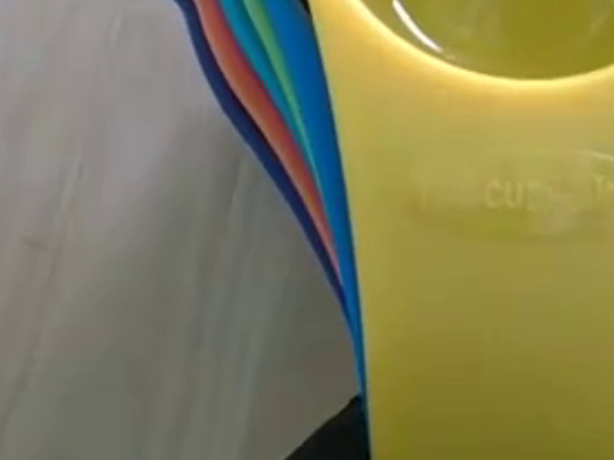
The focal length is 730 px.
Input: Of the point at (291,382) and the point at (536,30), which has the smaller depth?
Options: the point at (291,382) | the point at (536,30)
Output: the point at (536,30)
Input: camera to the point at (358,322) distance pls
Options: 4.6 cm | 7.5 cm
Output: 7.5 cm
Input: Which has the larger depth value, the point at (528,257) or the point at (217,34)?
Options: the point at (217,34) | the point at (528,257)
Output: the point at (217,34)
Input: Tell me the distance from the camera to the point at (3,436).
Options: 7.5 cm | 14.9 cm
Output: 14.9 cm
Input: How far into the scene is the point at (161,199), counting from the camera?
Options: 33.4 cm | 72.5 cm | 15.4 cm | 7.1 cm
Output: 15.4 cm
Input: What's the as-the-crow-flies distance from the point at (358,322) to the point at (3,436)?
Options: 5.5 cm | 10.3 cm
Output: 10.3 cm
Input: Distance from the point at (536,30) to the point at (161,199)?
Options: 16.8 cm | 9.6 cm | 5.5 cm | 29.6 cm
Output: 9.6 cm
